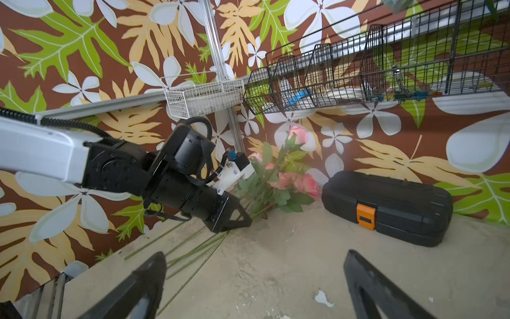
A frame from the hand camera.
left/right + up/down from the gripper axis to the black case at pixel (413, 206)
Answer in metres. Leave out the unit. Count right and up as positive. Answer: [0.323, -0.156]
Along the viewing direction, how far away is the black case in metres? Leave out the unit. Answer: 0.364
